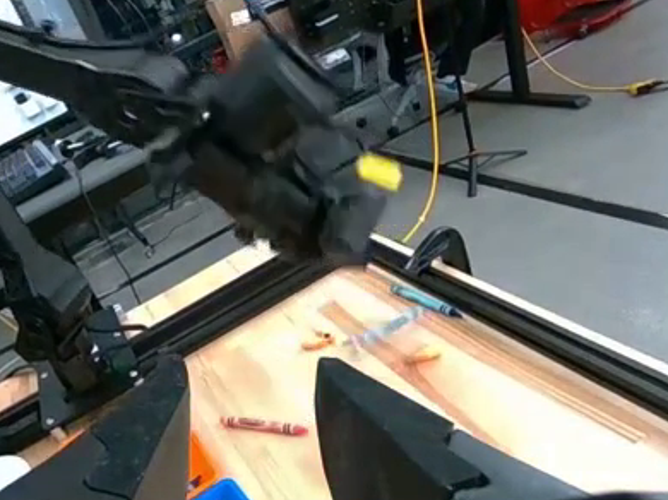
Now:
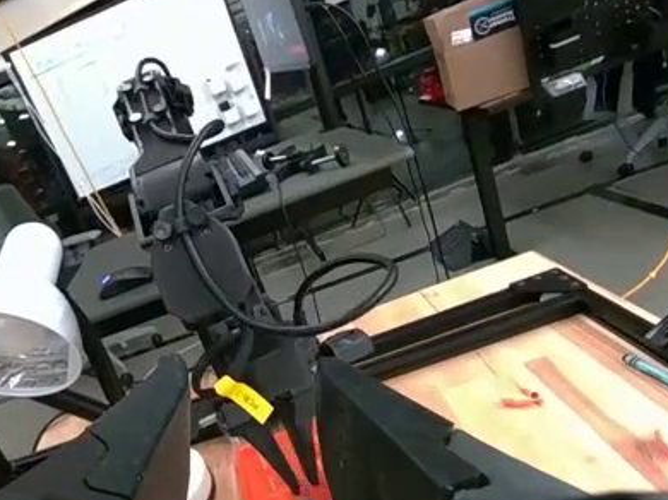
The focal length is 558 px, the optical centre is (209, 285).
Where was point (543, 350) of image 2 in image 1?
[331, 294]
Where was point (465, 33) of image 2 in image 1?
[242, 14]
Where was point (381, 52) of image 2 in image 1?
[177, 37]
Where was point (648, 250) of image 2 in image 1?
[415, 199]
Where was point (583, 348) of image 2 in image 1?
[361, 286]
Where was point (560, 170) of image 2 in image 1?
[344, 136]
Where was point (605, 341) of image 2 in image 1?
[378, 278]
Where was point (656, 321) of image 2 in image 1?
[412, 253]
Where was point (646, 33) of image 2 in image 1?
[388, 12]
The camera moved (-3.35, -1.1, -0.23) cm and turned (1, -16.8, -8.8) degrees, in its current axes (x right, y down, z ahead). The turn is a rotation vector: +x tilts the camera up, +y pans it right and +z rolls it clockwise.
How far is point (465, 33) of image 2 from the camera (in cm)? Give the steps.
In image 1: (242, 14)
Lens distortion: small
With the camera's turn undone = (242, 14) rotated by (-1, 16.8, 8.8) degrees = (457, 28)
Disparity in x = 457 - 465 = -8 px, too small to triangulate
Depth by eye ≈ 199.3 cm
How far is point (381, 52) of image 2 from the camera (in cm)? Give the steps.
In image 1: (177, 37)
Lens distortion: small
With the camera's turn undone = (177, 37) rotated by (-1, 16.8, 8.8) degrees = (382, 51)
Disparity in x = 382 - 381 = 1 px, too small to triangulate
Depth by eye ≈ 325.7 cm
